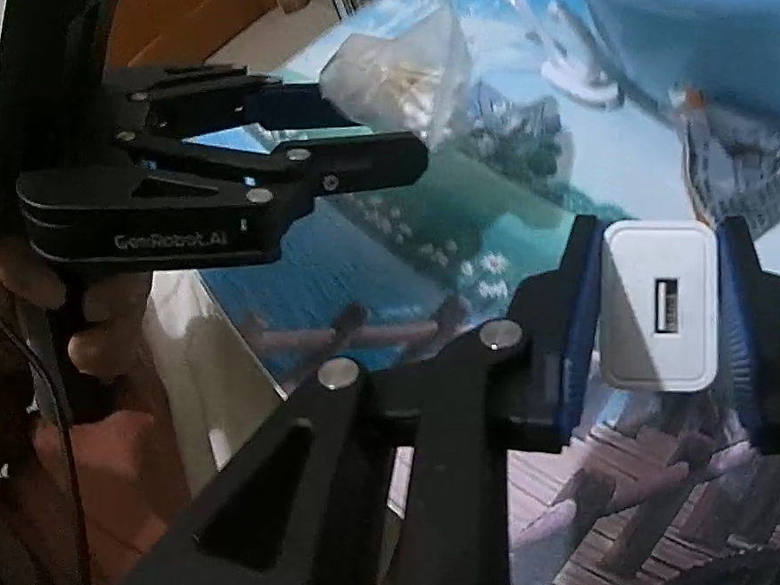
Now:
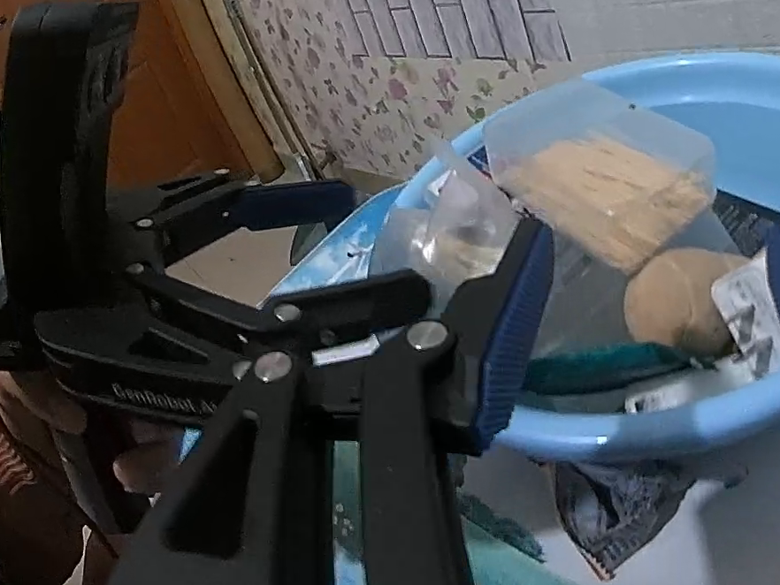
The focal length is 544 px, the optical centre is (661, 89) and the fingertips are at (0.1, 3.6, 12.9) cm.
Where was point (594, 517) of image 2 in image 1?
[731, 174]
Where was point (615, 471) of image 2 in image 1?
[757, 122]
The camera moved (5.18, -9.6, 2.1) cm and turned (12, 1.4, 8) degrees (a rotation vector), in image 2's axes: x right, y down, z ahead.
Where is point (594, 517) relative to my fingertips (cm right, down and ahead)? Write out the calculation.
Same point in image 1: (731, 174)
Lens distortion: too large to triangulate
Estimated depth ≈ 15.7 cm
Right of the camera ≈ -2.5 cm
Down from the camera ≈ 16.2 cm
From the fingertips = (right, down, depth) − fingertips = (-2.5, 16.2, 15.7) − (0.1, 3.6, 12.9) = (-2.6, 12.6, 2.8) cm
Between the fingers? no
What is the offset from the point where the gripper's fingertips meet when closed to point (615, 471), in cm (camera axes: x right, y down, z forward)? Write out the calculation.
Same point in image 1: (757, 122)
Lens distortion: too large to triangulate
Estimated depth ≈ 16.8 cm
Right of the camera ≈ -1.7 cm
Down from the camera ≈ 14.4 cm
From the fingertips = (right, down, depth) − fingertips = (-1.7, 14.4, 16.8) − (0.1, 3.6, 12.9) = (-1.8, 10.8, 3.9) cm
Between the fingers? no
